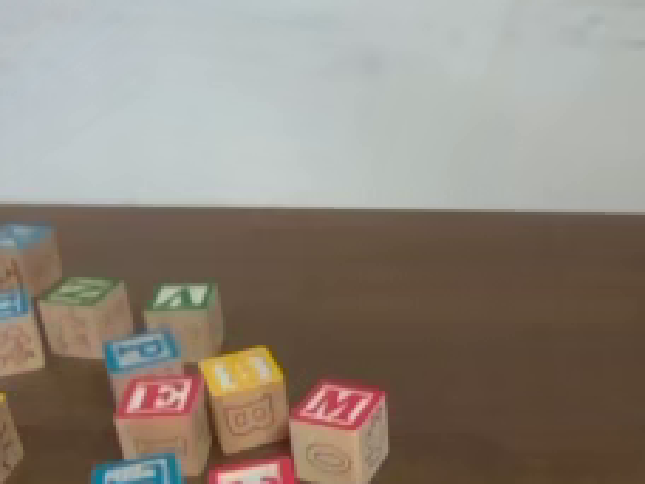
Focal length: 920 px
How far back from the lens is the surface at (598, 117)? About 58.9 centimetres.
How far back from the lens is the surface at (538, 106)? About 59.4 centimetres.
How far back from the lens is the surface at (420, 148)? About 62.1 centimetres.
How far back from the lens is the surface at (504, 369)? About 44.7 centimetres.
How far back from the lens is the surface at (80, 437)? About 42.8 centimetres.
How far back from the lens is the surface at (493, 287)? About 52.8 centimetres.
